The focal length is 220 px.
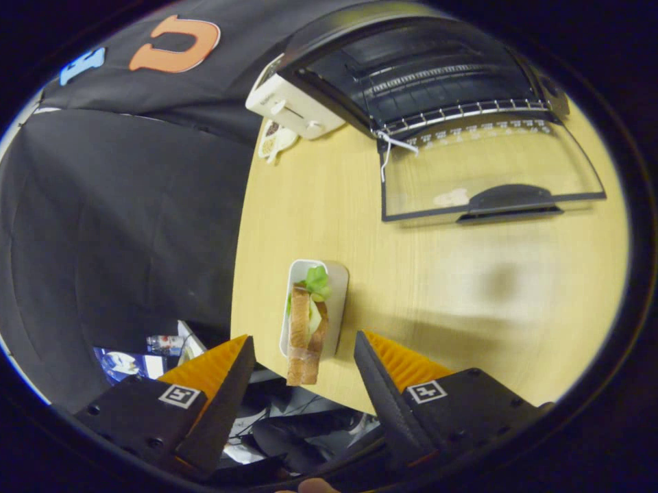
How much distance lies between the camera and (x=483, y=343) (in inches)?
6.68

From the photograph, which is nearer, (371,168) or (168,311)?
(371,168)

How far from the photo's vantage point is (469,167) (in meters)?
0.204

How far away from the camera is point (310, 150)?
39.4cm

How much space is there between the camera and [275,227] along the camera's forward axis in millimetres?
422

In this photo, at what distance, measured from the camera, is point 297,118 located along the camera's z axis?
0.314 meters

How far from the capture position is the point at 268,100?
0.265 m

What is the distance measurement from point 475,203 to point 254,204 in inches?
17.58

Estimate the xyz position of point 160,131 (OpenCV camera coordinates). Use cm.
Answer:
(-58.4, -49.5, 52.7)

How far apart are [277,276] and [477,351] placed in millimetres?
349

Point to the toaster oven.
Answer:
(428, 75)

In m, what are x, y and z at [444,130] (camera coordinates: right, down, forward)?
(0.152, -0.169, 0.221)

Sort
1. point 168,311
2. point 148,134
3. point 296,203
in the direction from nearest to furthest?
point 296,203 < point 148,134 < point 168,311

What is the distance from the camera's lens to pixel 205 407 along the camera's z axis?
5.3 centimetres

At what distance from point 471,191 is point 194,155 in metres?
0.844

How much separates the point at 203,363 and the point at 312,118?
0.398 metres

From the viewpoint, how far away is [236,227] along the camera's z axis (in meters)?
0.832

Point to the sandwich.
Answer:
(308, 335)

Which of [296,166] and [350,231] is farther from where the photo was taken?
[296,166]
